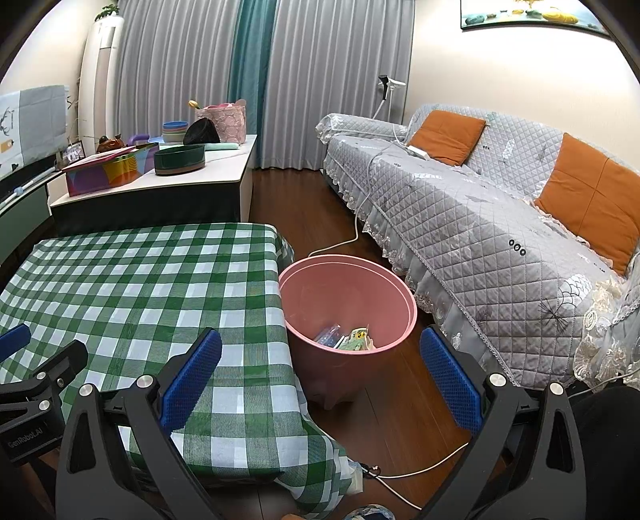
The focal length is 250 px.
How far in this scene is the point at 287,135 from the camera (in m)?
2.06

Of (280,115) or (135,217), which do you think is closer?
(135,217)

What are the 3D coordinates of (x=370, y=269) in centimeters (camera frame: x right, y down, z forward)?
(10.5, 1.4, 50.1)

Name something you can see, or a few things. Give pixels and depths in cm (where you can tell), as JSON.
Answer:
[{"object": "pink bin", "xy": [348, 288], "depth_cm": 52.9}, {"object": "white cable", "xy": [420, 471]}, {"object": "grey quilted sofa", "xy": [499, 208], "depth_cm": 52.9}, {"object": "green checked cloth", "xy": [140, 288], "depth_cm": 31.1}]

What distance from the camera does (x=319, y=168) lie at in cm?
231.5

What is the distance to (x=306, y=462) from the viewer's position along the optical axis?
0.568ft

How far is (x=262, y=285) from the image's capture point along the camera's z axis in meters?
0.35

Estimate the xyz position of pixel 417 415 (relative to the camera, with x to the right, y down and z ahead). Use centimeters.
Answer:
(23.7, 37.1, 48.0)

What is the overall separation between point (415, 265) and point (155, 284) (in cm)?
70.0

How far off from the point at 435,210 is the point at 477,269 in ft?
0.73

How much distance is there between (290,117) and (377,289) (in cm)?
205.4

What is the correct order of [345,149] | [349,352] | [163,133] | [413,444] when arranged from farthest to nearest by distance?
[345,149], [163,133], [413,444], [349,352]

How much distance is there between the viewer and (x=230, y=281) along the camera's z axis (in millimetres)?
356

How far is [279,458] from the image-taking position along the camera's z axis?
16.4cm

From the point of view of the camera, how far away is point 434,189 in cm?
62.8

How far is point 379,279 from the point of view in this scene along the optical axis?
493 mm

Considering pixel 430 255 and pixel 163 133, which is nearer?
pixel 430 255

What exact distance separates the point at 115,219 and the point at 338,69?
2.25 metres
